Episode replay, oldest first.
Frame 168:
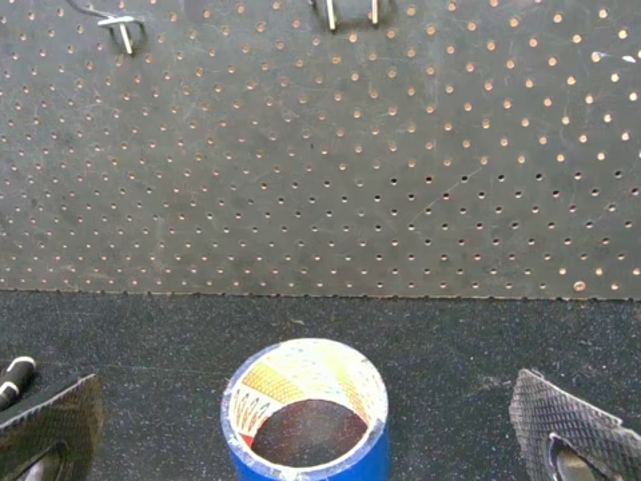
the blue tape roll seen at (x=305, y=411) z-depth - 11.1 in.
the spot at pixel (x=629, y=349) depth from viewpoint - 11.8 in.
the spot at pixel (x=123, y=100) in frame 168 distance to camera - 13.4 in.
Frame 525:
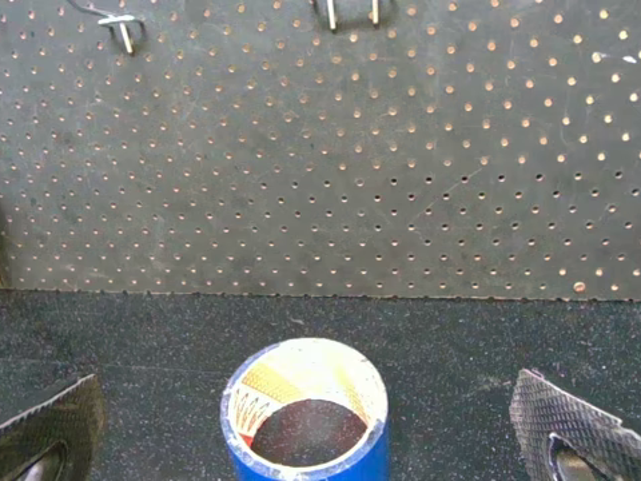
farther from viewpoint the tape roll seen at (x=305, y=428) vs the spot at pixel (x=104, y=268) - The spot at pixel (x=104, y=268).
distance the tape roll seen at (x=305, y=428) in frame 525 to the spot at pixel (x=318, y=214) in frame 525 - 6.3 in.
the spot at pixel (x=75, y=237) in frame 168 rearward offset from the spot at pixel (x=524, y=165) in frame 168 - 3.8 in.
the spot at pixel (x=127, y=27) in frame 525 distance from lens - 12.4 in.
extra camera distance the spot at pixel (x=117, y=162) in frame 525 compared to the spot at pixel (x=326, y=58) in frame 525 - 2.5 in.
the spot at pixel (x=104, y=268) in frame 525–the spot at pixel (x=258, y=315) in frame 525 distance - 6.5 in.
